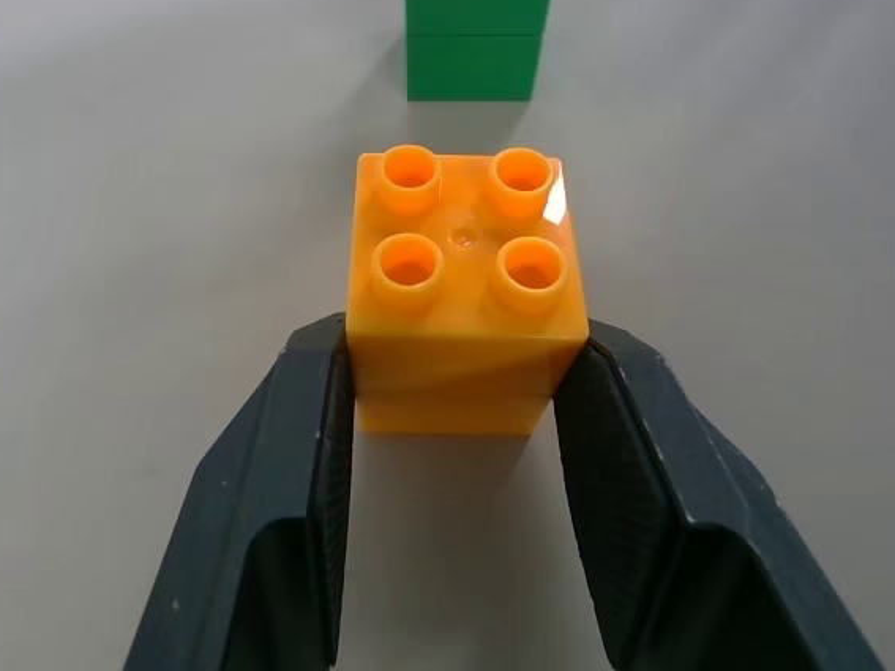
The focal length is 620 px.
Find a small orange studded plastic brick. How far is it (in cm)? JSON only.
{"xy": [466, 284], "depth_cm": 8.5}
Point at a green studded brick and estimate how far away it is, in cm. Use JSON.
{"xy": [479, 8], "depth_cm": 13.5}
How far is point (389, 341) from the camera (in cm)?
8.3
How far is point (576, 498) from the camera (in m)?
0.09
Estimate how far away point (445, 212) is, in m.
0.09
